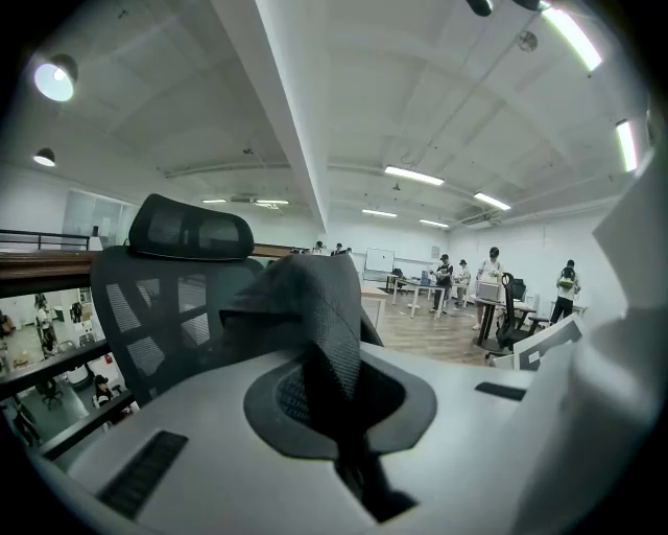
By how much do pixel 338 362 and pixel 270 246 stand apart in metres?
5.787

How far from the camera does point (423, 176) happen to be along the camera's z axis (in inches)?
97.88

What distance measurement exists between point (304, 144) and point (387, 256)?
4.493 metres

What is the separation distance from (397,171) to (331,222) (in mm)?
3039

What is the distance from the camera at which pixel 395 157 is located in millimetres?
2949

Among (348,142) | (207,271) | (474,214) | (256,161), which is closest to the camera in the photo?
(207,271)

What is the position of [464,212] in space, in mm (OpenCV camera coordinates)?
(4727, -1839, 4441)

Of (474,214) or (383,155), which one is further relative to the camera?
(474,214)

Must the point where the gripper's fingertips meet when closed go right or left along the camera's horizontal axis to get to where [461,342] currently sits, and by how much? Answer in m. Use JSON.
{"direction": "right", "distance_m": 2.064}

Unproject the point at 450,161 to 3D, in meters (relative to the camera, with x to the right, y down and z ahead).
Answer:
(2.605, -2.258, 2.592)

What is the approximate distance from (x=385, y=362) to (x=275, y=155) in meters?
4.131

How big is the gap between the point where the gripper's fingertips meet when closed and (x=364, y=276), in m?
5.306

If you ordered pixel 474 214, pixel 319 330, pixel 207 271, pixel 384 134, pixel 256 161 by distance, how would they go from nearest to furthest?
pixel 319 330 < pixel 207 271 < pixel 384 134 < pixel 256 161 < pixel 474 214

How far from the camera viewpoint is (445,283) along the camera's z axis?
3.230 meters

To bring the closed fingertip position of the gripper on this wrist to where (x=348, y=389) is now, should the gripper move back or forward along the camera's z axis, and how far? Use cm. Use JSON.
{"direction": "back", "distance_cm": 3.5}

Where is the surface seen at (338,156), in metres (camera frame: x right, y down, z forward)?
(0.175, -2.488, 3.201)

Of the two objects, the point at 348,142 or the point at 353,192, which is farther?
the point at 353,192

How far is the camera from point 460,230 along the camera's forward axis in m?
4.865

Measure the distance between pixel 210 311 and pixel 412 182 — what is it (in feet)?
15.523

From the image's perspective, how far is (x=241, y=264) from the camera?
48.0 cm

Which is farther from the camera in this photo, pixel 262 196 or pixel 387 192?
pixel 262 196

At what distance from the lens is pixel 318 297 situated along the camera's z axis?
0.099 meters

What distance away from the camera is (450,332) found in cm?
232.2

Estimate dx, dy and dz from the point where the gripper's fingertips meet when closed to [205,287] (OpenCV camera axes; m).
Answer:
(-0.345, 0.009, 0.246)

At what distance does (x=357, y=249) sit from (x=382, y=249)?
864 millimetres

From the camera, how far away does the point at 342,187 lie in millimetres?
4485

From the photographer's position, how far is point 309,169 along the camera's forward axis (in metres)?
1.881
